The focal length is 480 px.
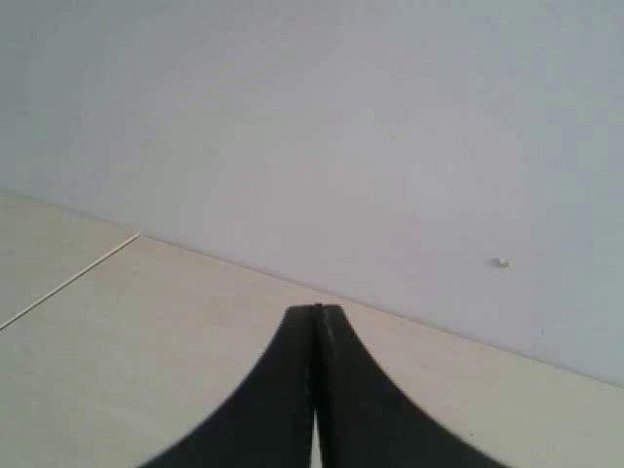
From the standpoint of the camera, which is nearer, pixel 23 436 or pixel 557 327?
pixel 23 436

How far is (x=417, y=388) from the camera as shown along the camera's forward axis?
547 millimetres

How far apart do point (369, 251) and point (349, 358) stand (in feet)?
1.864

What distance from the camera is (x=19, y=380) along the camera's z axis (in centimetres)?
43.4

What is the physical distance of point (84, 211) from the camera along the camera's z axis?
73.9cm

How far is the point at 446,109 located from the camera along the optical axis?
55.3cm

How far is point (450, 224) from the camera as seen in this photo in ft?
2.004

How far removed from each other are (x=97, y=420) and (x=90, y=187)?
0.399 meters

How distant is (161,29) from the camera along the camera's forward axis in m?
0.593

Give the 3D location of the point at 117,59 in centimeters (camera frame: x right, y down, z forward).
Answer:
(-24.7, -19.6, 62.2)

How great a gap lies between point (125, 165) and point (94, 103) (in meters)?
0.091

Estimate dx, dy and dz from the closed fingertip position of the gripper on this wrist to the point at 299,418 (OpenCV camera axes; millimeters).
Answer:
(-3, -2, -49)

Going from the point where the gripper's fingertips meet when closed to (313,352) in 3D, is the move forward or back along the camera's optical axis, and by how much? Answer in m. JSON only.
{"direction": "back", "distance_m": 0.025}

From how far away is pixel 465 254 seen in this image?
623mm

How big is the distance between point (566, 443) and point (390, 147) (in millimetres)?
378

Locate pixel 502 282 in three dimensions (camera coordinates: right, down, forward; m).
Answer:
(0.250, 0.091, 0.627)

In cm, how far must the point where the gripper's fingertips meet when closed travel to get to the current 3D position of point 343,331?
2.1

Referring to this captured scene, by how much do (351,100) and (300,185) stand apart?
0.131 metres

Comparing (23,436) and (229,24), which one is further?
(229,24)

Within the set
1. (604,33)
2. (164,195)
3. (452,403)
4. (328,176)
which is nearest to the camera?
(604,33)

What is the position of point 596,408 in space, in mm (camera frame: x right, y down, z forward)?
(348, 238, 590)

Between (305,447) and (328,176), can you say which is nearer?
(305,447)

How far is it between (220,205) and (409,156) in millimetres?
269

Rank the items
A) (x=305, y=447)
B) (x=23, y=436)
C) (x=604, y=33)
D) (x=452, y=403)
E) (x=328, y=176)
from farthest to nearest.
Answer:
(x=328, y=176), (x=452, y=403), (x=604, y=33), (x=23, y=436), (x=305, y=447)

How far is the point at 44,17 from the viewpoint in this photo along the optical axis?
2.031 feet

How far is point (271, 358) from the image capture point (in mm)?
89

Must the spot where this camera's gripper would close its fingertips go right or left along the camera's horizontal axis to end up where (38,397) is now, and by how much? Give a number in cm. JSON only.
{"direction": "left", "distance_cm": 23.8}
